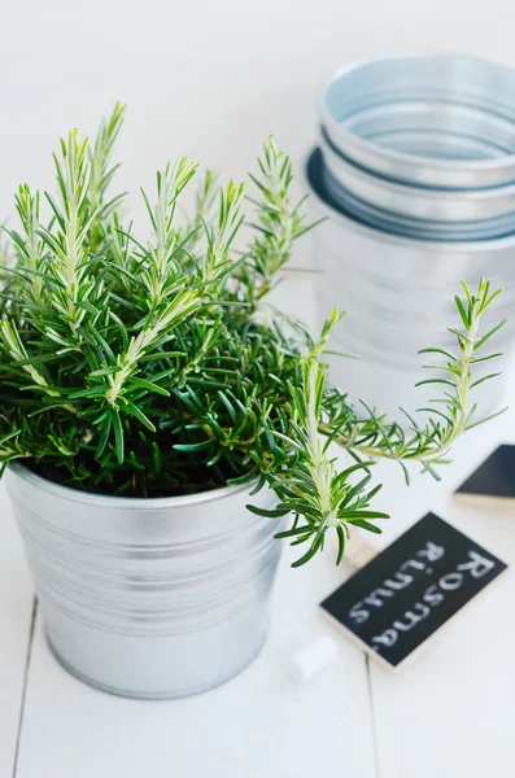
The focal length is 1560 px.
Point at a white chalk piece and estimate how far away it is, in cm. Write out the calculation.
Position in the image: (313, 659)
Edge pixels: (292, 677), (334, 641)
Apparent span = √((334 - 292)² + (677 - 641)²) = 55 px
Physical span ≈ 2.6 cm
Depth = focal length · physical span / apparent span = 1560 · 2.6 / 55 = 73.7 cm
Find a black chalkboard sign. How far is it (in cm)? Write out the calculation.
Position in the image: (413, 589)
Edge pixels: (350, 632), (478, 545)
Apparent span = √((478 - 350)² + (632 - 545)²) = 155 px
Physical span ≈ 7.6 cm
Depth = focal length · physical span / apparent span = 1560 · 7.6 / 155 = 76.5 cm
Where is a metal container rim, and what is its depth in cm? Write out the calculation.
Position in the image: (125, 501)
Edge pixels: (8, 470), (247, 490)
Apparent span = √((247 - 8)² + (490 - 470)²) = 240 px
Physical span ≈ 9.5 cm
Depth = focal length · physical span / apparent span = 1560 · 9.5 / 240 = 61.8 cm
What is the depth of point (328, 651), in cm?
74.7
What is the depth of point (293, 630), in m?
0.763
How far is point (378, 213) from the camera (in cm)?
80.0
